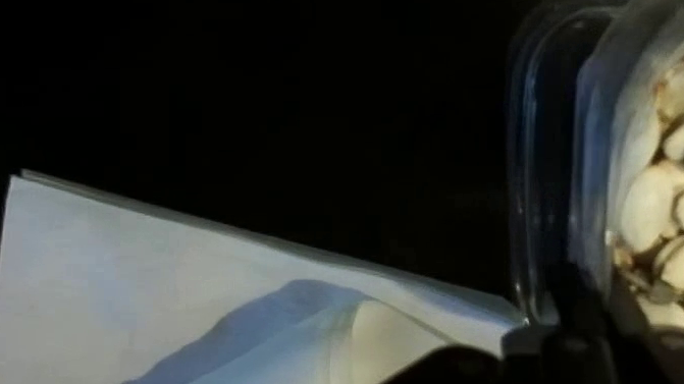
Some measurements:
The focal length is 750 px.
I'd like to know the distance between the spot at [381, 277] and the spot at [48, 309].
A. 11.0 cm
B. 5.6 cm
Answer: A. 11.0 cm
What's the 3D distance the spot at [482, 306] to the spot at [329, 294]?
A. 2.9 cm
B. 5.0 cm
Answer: B. 5.0 cm
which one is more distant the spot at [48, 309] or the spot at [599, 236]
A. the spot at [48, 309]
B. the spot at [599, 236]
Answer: A. the spot at [48, 309]
